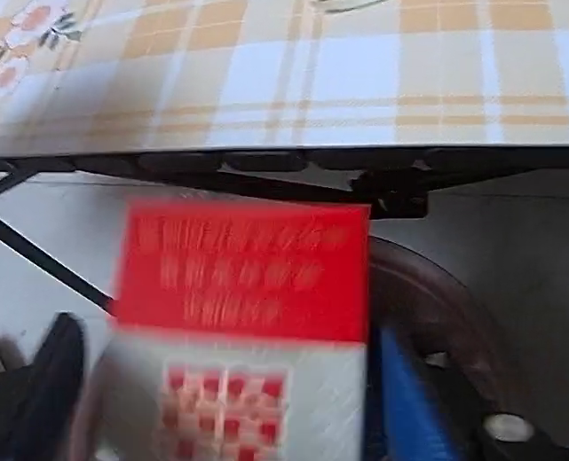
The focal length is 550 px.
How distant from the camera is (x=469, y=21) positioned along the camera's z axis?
0.154m

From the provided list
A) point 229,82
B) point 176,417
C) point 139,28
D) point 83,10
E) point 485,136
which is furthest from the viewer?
point 83,10

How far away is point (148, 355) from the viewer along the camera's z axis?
0.340ft

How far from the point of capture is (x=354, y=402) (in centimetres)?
10.1

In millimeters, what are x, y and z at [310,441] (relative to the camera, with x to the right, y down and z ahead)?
(5, 40, 97)

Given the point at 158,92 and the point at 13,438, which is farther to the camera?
the point at 158,92

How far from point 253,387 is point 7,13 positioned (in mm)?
250

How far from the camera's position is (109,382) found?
102mm

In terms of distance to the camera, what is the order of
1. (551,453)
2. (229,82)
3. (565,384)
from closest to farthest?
(551,453) < (229,82) < (565,384)

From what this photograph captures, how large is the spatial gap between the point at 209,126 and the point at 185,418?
0.097 m

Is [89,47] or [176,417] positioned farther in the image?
[89,47]

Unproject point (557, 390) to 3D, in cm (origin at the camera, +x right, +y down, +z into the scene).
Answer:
(30.2, 17.9, 53.2)

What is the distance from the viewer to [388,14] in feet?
0.542

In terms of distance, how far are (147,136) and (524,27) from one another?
0.125 metres

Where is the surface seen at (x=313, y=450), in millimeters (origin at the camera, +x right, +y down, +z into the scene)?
(6, 41, 96)

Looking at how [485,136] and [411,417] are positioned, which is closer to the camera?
[411,417]

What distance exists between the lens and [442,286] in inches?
11.05

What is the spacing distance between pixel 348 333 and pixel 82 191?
833 millimetres

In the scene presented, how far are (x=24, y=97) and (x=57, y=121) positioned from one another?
0.101ft

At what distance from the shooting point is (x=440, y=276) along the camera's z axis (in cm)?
28.2

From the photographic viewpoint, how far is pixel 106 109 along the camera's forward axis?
0.185 meters

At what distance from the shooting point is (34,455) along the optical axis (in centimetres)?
8.0
